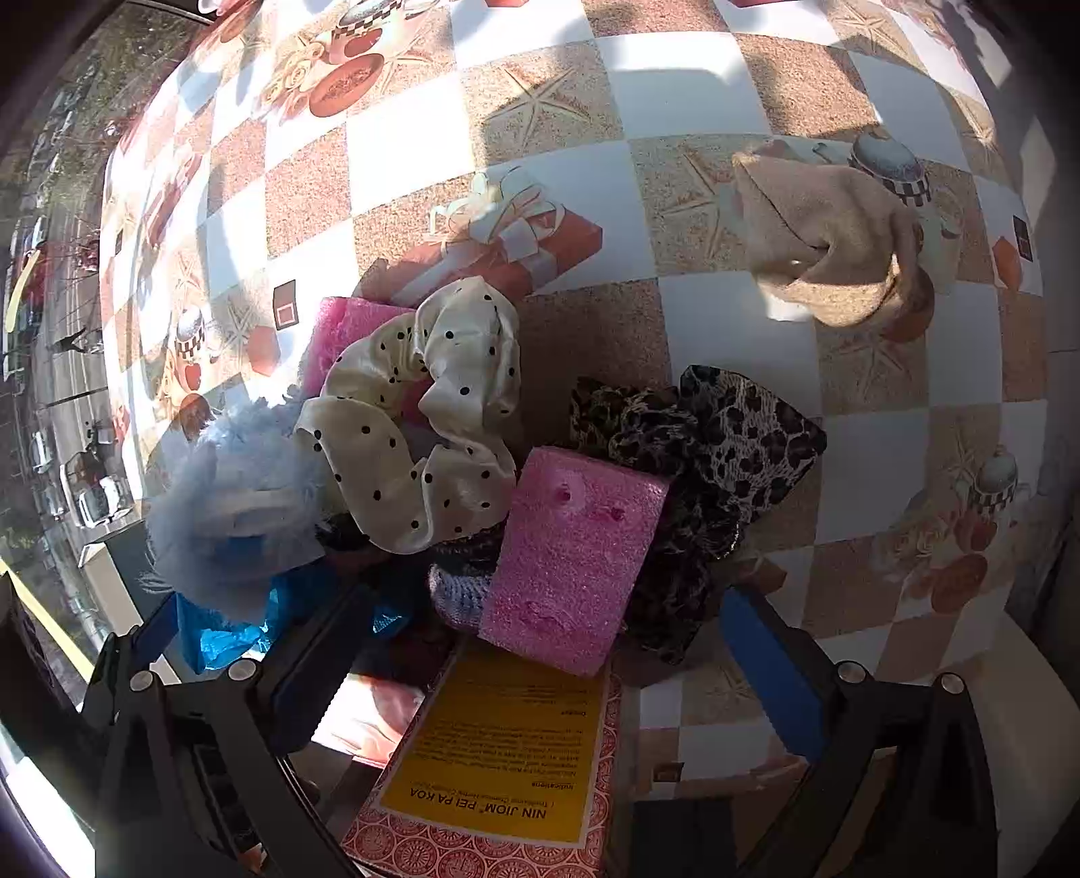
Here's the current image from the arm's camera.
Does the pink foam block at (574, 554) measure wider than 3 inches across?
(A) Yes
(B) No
B
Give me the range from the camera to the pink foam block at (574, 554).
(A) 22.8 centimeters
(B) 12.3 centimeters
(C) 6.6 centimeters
B
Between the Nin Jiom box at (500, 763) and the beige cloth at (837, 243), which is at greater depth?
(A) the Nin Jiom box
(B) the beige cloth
A
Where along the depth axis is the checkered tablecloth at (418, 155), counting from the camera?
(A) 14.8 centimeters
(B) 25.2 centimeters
A
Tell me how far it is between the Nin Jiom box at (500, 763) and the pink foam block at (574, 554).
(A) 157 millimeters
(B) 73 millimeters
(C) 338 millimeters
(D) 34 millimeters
B
